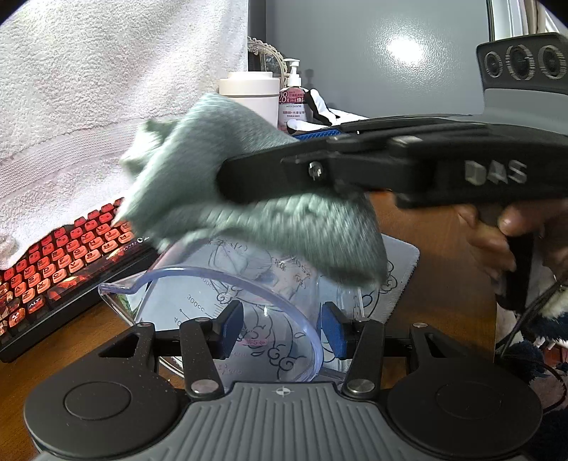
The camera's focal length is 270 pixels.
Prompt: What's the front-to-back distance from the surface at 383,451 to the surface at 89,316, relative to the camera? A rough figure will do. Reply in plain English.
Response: Something like 13 cm.

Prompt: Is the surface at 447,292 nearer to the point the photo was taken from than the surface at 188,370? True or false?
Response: false

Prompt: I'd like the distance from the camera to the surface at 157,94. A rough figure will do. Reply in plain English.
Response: Somewhere near 28 cm.

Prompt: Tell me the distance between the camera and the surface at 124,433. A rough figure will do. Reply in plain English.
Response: Roughly 4 cm from the viewpoint.

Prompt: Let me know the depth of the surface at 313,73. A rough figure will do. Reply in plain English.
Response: It's 48 cm away.

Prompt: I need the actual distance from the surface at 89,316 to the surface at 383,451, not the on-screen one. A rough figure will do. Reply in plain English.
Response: That's roughly 22 cm.

